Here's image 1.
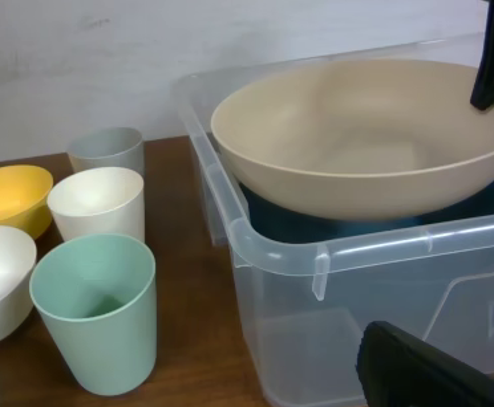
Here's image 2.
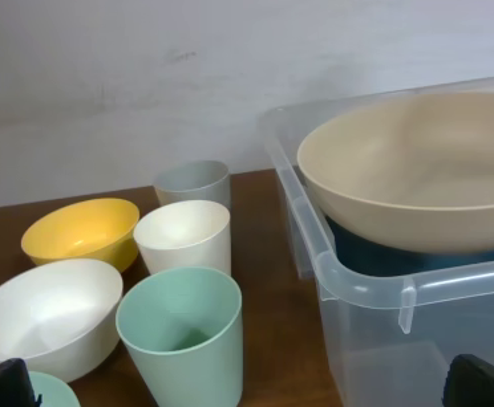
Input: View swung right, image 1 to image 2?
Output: No
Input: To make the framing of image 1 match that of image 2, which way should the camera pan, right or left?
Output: Left
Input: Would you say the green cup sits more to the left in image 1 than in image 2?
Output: Yes
